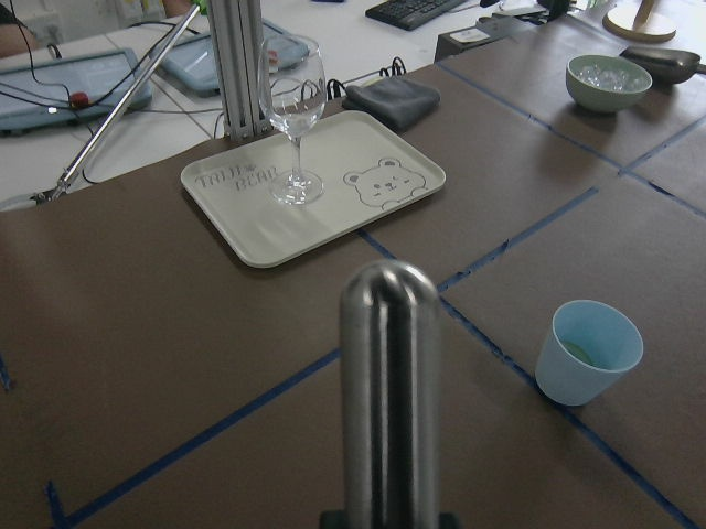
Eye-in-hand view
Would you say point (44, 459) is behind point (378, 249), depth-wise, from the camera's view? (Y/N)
N
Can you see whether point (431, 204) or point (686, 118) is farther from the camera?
That's point (686, 118).
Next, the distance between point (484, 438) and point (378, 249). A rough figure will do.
I'd say 249mm.
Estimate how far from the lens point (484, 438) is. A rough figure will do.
464mm.
